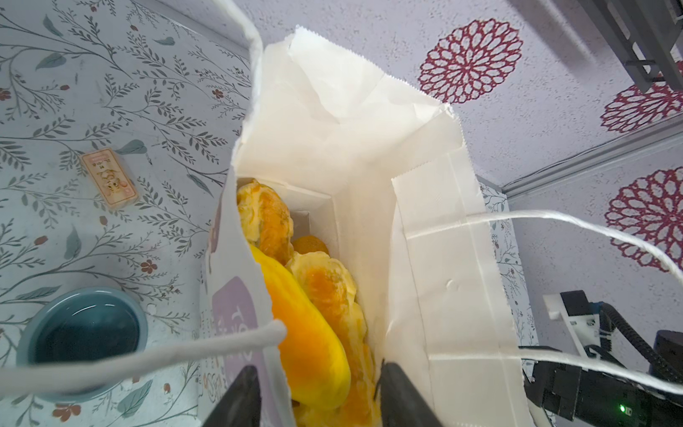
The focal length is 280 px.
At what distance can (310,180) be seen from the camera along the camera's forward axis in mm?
270

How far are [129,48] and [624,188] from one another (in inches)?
39.54

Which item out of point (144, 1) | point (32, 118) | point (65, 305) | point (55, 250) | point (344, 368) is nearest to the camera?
point (344, 368)

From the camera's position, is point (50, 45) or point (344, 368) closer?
point (344, 368)

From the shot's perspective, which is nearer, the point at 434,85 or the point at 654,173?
the point at 434,85

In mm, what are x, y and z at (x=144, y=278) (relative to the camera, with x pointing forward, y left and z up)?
(285, 210, -65)

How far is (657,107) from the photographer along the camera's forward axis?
628 mm

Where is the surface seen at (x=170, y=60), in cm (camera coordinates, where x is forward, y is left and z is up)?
(37.7, 23.7, 19.8)

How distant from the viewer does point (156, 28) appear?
1.246 feet

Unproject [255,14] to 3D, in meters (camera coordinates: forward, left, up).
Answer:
(0.438, 0.136, 0.292)

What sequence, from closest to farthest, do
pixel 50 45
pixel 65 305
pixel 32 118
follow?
pixel 65 305 → pixel 32 118 → pixel 50 45

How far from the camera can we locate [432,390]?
17.7 cm

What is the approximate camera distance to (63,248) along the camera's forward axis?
25.4 cm

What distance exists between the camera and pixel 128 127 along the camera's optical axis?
0.32 metres

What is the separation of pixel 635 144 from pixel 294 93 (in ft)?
2.86

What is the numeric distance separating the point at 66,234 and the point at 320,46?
30.4cm

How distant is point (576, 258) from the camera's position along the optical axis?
740mm

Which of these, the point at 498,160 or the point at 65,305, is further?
the point at 498,160

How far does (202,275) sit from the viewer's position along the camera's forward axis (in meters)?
0.32

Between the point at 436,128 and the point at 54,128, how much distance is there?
37.7 centimetres

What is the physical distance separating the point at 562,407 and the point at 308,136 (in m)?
0.39

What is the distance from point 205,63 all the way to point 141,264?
28.7 cm

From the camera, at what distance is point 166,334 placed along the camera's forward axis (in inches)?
11.09
